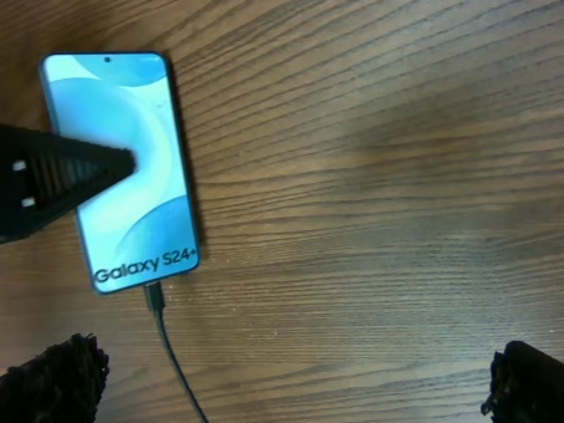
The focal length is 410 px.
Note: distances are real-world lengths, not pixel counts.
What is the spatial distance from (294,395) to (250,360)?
0.153 feet

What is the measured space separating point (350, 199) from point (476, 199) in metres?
0.079

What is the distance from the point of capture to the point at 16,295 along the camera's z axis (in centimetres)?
42.7

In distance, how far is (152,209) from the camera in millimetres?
297

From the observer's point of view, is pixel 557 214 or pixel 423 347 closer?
pixel 557 214

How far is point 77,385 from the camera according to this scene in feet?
0.284

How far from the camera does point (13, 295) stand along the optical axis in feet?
1.407

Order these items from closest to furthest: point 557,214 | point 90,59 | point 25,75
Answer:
1. point 557,214
2. point 90,59
3. point 25,75

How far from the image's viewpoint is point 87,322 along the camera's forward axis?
40.1cm

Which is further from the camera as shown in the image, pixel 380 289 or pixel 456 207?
pixel 380 289

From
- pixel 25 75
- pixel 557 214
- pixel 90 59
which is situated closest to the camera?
pixel 557 214

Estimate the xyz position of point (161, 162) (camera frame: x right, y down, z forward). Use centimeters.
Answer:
(-8.7, -3.5, 29.7)

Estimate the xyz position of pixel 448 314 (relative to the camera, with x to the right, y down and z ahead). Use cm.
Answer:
(11.5, 7.1, 27.0)

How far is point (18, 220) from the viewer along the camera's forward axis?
0.770 feet

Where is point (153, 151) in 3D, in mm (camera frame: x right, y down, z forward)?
(-91, -43, 294)

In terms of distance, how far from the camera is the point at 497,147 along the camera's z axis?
230 mm

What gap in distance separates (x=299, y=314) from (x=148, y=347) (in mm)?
161

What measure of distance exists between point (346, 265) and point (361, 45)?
0.146m

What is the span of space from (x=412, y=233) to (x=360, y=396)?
14.4cm

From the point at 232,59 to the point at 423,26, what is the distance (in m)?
0.124

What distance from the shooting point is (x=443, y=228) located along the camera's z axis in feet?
0.836

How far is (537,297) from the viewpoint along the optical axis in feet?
0.808

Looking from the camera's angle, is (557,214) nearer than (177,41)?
Yes
